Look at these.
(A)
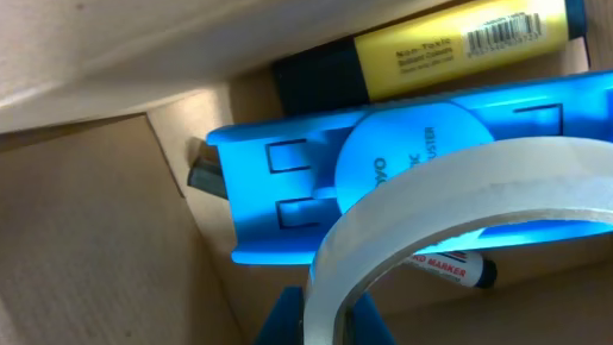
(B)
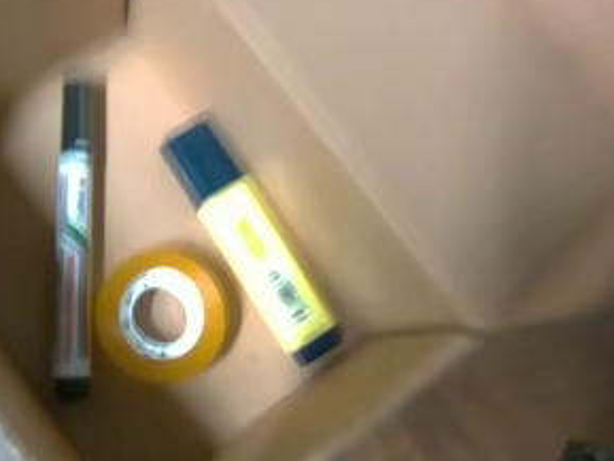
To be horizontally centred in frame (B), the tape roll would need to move right.
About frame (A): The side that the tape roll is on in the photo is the right.
